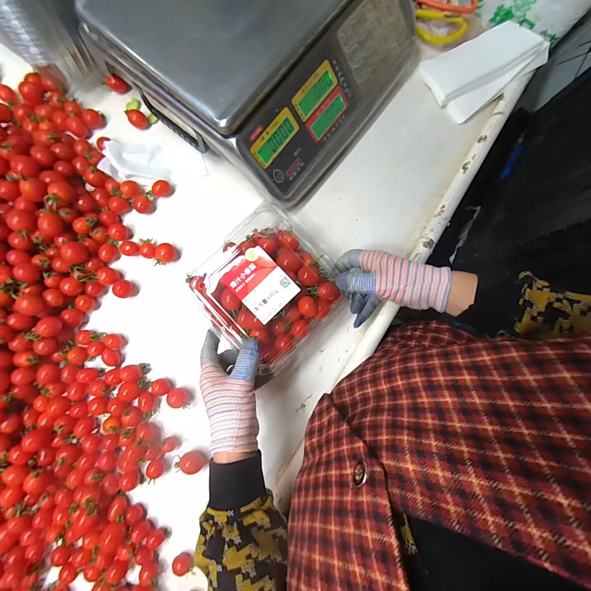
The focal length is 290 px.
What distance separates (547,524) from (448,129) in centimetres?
51.6

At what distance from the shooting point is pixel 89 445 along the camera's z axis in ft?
1.253

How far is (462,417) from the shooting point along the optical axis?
0.189 metres

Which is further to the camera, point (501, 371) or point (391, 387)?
point (391, 387)

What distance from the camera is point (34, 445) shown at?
36.3 cm

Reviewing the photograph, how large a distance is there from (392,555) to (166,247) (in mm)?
402

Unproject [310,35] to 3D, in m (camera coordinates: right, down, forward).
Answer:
(0.018, -0.303, 0.333)

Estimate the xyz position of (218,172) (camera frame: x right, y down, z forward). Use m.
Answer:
(-0.117, -0.188, 0.436)

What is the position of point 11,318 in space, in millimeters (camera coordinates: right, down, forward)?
(-355, 28, 357)

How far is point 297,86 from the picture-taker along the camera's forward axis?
35.4 cm

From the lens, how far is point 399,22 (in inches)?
15.60

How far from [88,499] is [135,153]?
464 millimetres

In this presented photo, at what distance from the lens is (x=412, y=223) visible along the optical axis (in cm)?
44.5

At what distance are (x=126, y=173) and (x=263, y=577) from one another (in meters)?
0.502

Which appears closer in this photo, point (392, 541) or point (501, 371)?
point (392, 541)

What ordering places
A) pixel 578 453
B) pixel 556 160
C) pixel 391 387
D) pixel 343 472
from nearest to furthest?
pixel 578 453 < pixel 343 472 < pixel 391 387 < pixel 556 160

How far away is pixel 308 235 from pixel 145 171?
254 mm

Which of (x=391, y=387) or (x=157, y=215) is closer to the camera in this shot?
(x=391, y=387)

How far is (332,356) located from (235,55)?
0.398m

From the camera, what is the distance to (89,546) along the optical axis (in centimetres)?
37.3

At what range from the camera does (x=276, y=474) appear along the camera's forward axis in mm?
409

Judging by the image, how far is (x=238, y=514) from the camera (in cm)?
26.6

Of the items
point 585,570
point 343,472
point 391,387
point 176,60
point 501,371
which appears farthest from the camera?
point 176,60
